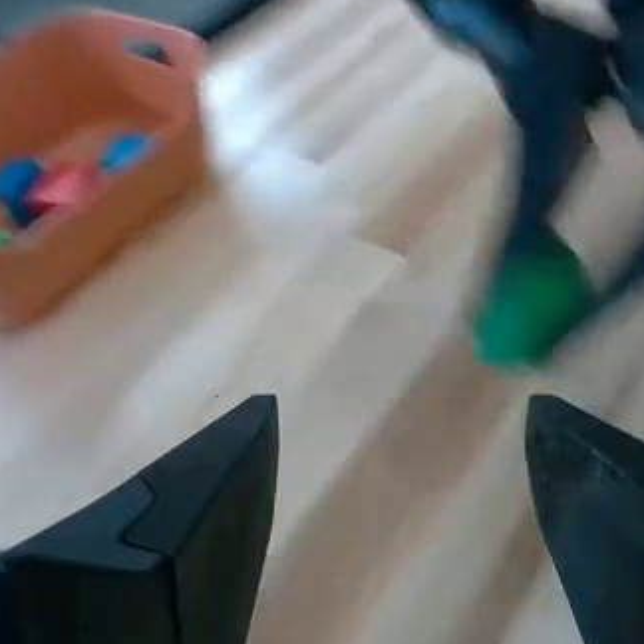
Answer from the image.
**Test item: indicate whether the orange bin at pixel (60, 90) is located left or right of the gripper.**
left

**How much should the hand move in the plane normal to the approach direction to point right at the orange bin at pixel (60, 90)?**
0.207 meters to the left / 0.051 meters up

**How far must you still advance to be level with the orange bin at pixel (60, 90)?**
approximately 0.362 meters

